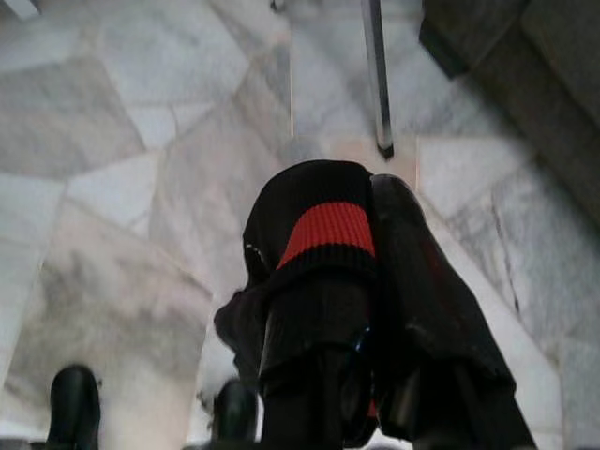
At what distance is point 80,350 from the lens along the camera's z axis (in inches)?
24.51

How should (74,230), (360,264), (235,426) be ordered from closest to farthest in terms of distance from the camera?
(360,264)
(235,426)
(74,230)

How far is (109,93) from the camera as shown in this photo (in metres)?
0.752

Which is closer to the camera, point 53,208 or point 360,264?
point 360,264

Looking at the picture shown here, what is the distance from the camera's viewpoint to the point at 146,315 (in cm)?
64.3

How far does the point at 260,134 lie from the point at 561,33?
0.488 m

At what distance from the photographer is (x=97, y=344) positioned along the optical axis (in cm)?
62.6

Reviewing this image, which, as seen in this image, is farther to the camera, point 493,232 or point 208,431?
point 493,232

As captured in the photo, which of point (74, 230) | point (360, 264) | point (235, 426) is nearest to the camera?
point (360, 264)

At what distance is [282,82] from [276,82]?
0.044 feet

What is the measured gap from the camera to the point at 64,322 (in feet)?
2.074

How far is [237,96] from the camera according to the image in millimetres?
761

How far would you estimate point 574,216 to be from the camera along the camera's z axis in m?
0.743

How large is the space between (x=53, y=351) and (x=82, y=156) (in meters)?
0.347

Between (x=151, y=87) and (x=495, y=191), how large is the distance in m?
0.709

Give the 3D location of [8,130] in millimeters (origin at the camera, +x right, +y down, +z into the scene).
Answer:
(-561, -164, 720)

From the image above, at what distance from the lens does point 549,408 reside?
2.140 ft

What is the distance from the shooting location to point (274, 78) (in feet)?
2.542

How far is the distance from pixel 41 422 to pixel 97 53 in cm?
68.4

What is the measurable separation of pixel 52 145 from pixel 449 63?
786mm

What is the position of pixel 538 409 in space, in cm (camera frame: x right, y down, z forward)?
(39.9, 32.8, 65.1)

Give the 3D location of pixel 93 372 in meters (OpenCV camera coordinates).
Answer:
(-0.343, 0.253, 0.615)
